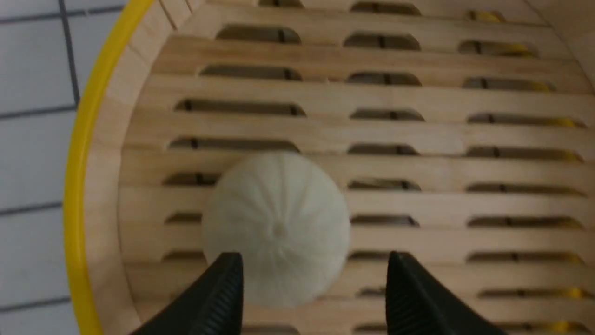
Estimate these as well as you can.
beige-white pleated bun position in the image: x=276, y=231
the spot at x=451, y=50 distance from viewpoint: 0.182 m
